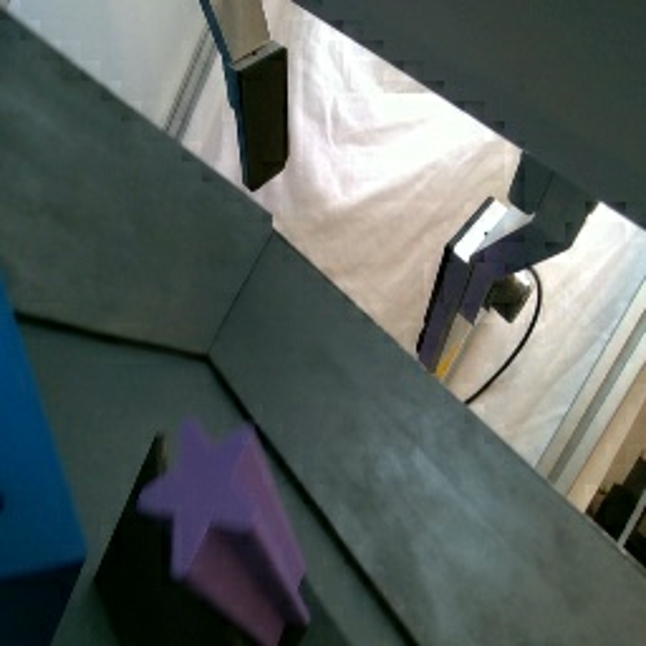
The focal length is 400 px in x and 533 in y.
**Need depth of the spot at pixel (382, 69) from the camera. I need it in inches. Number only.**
27.3

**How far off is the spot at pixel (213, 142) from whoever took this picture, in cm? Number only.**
90.9

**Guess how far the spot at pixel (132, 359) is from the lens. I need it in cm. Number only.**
40.7

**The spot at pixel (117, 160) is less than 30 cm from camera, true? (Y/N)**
N

